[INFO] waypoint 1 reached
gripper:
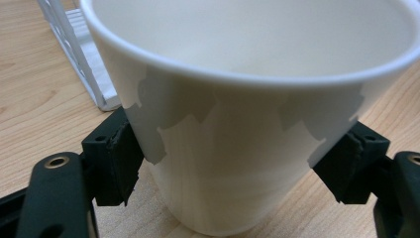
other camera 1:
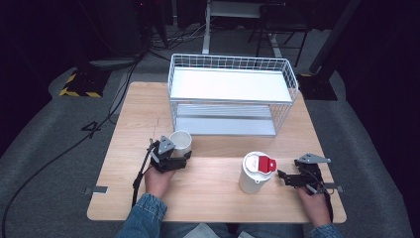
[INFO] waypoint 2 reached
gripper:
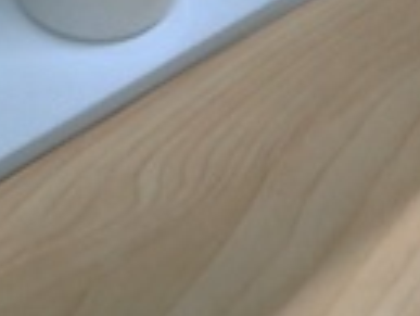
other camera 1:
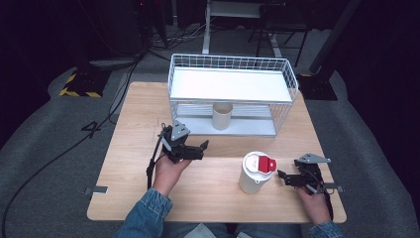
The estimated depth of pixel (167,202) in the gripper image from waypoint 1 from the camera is ten centimetres.
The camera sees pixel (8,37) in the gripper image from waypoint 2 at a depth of twenty-six centimetres.
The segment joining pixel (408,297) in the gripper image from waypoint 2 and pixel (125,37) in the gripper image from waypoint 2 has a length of thirteen centimetres.
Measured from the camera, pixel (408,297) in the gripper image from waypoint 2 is twenty-four centimetres away.
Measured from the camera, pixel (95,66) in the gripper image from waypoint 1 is seventeen centimetres away.
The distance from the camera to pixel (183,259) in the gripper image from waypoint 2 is twenty-three centimetres.
